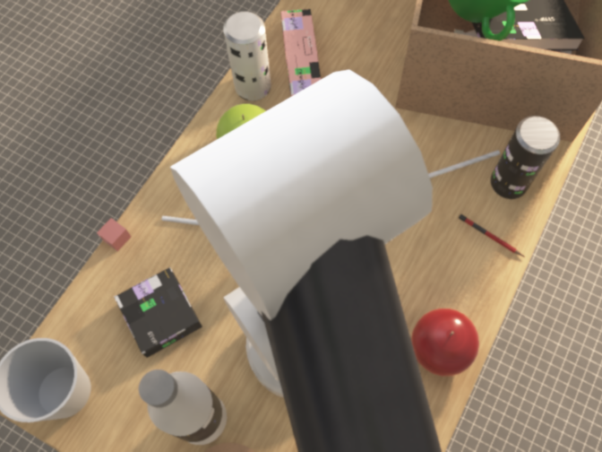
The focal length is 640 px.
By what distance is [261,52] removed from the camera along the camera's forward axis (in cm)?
84.6

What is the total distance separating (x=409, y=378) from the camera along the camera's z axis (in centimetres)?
31.8

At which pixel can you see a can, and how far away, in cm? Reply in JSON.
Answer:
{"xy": [247, 55], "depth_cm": 83.7}

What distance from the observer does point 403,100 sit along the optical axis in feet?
2.978

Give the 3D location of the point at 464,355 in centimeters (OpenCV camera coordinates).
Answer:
(18.6, 14.8, 71.8)

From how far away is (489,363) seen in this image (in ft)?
4.500

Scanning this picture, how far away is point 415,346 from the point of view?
742 millimetres

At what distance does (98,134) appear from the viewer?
162.1cm

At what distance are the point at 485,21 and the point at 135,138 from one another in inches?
40.37

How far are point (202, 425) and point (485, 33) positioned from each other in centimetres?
59.3

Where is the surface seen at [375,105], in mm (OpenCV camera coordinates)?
(37, -60, 316)

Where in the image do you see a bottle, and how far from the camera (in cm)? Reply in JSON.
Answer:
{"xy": [183, 406], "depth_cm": 59.7}

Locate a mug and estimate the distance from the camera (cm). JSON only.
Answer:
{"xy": [486, 13], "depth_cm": 80.6}

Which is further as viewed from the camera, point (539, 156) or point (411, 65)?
point (411, 65)

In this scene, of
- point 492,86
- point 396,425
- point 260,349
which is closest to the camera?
point 396,425

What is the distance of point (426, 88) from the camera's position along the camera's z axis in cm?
86.8

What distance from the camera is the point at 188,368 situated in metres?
0.787

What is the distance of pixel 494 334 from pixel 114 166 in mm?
1094

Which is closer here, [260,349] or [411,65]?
[260,349]

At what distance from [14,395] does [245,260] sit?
0.551 meters
